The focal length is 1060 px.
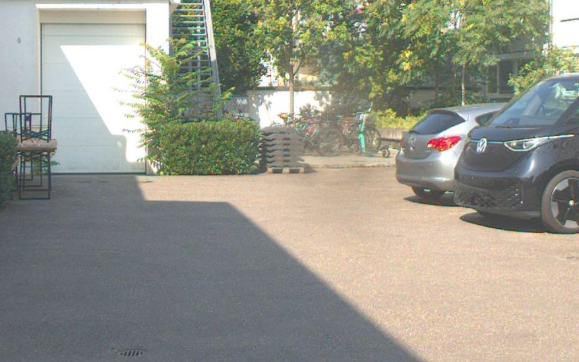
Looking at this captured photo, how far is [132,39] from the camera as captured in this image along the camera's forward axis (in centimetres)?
2469

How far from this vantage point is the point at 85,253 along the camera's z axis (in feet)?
35.7

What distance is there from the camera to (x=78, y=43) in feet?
80.3

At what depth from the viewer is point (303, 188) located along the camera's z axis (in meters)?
19.9

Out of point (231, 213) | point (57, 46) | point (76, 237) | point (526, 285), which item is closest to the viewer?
point (526, 285)

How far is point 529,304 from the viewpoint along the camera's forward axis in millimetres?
8441

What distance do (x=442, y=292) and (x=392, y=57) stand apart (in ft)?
80.2

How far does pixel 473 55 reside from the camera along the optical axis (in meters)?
28.7

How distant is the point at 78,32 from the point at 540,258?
15703 millimetres

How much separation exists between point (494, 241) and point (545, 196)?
0.97 metres

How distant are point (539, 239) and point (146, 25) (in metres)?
14.2

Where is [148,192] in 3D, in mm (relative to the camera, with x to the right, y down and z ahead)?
(-2434, 195, 18273)

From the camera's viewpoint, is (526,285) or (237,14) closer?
(526,285)

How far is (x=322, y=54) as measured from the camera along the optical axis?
3410 centimetres

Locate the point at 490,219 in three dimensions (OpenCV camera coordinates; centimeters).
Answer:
(271, 48, 1471)

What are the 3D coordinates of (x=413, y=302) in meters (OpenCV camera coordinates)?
(0.98, 0.91, 8.63)

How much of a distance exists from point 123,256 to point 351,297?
2960 mm

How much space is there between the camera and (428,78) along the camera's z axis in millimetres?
31199

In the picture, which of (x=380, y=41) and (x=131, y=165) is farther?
(x=380, y=41)

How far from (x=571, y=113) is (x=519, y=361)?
23.7ft

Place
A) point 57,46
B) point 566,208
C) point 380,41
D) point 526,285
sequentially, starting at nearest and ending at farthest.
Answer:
point 526,285 → point 566,208 → point 57,46 → point 380,41

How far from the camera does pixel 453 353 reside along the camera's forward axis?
6807mm

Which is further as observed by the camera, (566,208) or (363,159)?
(363,159)
